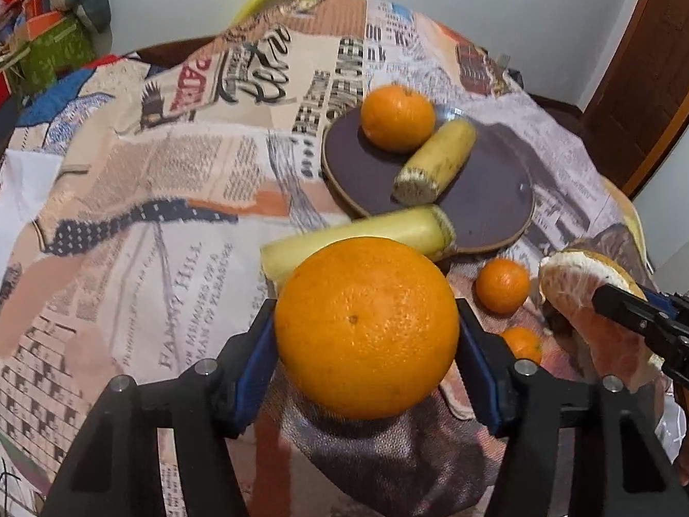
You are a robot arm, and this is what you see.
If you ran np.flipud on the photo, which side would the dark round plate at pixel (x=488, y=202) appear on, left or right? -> right
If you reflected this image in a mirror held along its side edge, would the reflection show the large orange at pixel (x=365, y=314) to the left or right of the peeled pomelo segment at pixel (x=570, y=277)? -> right
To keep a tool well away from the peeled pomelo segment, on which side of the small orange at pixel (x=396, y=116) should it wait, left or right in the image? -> left
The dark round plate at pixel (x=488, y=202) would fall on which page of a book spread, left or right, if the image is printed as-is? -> right
